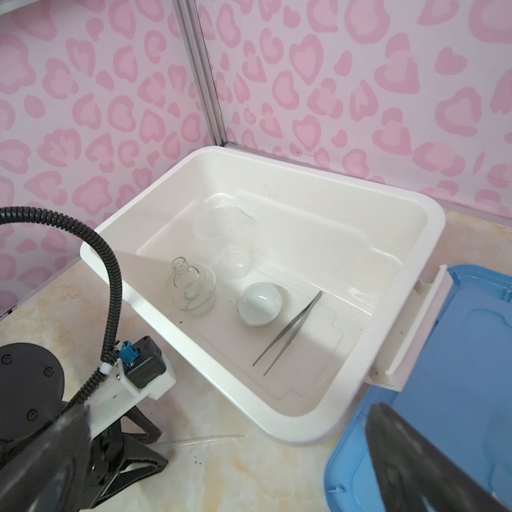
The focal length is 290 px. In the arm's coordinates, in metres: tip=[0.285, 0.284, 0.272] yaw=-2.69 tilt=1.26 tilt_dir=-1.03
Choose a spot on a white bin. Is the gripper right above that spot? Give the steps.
White bin: pixel (306, 418)
Spot straight below the gripper: (294, 510)
Error right in the image: about 0.027 m
Error up in the image: about 0.025 m
Image right, in the arm's axes = (cos(yaw), sin(yaw)) = (cos(-2.69), sin(-2.69)) = (-0.900, -0.436)
Image up, in the arm's axes = (-sin(yaw), cos(yaw)) = (0.436, -0.900)
Move = error right * image right + error up * image up = 0.027 * (-0.900, -0.436) + 0.025 * (0.436, -0.900) = (-0.013, -0.034) m
Goal = tip + move = (0.285, 0.284) + (-0.013, -0.034) = (0.272, 0.250) m
Length of the move = sqrt((-0.013)^2 + (-0.034)^2) = 0.036 m
Lined up (within 0.02 m)? 0.036 >= 0.02, so no
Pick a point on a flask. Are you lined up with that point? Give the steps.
Flask: pixel (192, 288)
Spot straight below the gripper: (294, 510)
Error right in the image: about -0.105 m
Error up in the image: about 0.235 m
Image right, in the arm's axes = (cos(yaw), sin(yaw)) = (cos(-2.69), sin(-2.69)) = (-0.900, -0.436)
Image up, in the arm's axes = (-sin(yaw), cos(yaw)) = (0.436, -0.900)
Move = error right * image right + error up * image up = -0.105 * (-0.900, -0.436) + 0.235 * (0.436, -0.900) = (0.197, -0.166) m
Goal = tip + move = (0.285, 0.284) + (0.197, -0.166) = (0.482, 0.118) m
Length of the move = sqrt(0.197^2 + (-0.166)^2) = 0.258 m
Lined up (within 0.02 m)? 0.258 >= 0.02, so no
